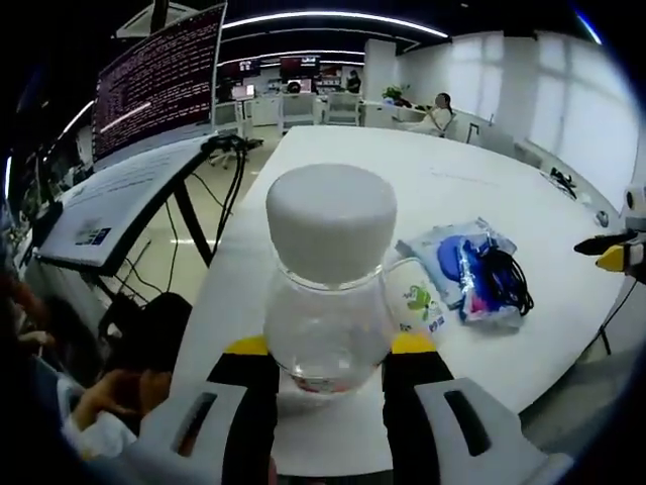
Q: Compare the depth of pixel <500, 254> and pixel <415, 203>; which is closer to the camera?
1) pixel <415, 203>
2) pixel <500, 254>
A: 2)
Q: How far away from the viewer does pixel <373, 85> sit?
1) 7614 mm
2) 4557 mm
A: 2)
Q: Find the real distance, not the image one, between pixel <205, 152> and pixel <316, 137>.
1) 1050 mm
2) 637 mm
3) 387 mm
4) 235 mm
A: 2)
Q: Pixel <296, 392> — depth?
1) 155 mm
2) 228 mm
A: 1)
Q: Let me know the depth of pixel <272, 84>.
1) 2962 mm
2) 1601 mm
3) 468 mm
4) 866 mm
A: 1)
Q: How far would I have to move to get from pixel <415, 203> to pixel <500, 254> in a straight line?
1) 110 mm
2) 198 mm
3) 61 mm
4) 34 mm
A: 2)
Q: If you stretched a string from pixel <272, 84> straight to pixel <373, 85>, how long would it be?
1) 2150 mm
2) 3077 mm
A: 2)
